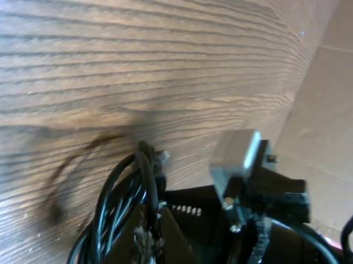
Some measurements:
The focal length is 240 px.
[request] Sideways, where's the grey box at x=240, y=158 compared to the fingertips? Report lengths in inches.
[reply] Right by 2.0 inches
